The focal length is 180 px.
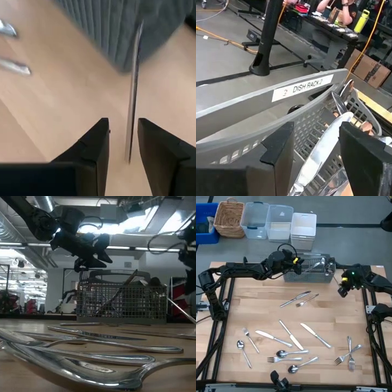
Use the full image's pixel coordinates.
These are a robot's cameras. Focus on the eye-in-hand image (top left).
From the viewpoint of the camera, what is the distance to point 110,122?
202 mm

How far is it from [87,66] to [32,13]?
107 mm

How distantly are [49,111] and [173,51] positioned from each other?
171 mm

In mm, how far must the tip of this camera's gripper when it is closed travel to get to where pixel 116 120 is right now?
94

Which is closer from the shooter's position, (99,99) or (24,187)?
(24,187)

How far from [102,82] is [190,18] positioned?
0.459 ft

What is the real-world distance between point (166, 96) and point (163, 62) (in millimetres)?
44

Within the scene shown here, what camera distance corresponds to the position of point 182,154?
6.2 centimetres

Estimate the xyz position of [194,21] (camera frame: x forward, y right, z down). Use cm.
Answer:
(21.6, 12.2, -9.7)

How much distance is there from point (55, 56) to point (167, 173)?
195 mm

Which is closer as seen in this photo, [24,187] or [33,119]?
[24,187]

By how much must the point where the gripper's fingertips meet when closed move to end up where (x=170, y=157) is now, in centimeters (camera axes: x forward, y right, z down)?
(-4.6, 1.0, 0.3)

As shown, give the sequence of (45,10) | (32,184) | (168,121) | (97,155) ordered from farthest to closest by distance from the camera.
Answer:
(45,10) → (168,121) → (97,155) → (32,184)

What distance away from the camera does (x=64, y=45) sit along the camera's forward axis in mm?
227

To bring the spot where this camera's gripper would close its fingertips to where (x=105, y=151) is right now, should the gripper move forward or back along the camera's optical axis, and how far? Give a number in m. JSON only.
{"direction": "back", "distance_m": 0.026}

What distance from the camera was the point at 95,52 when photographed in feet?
0.74

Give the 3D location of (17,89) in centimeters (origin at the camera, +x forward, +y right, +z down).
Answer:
(21.3, -9.4, -0.9)

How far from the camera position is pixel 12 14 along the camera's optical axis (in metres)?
0.24

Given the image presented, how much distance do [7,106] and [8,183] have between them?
19.4 cm

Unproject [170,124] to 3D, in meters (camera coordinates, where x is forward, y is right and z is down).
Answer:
(0.200, 0.083, 0.031)

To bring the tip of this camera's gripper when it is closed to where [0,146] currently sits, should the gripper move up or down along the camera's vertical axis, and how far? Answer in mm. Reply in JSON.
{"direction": "down", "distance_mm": 35}

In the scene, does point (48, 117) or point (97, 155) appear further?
point (48, 117)

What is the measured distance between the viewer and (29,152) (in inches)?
7.68

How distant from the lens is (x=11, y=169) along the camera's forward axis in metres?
0.04

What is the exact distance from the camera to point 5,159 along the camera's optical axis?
0.19 metres

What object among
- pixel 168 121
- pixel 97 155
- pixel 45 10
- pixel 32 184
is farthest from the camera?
pixel 45 10

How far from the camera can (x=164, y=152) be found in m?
0.07
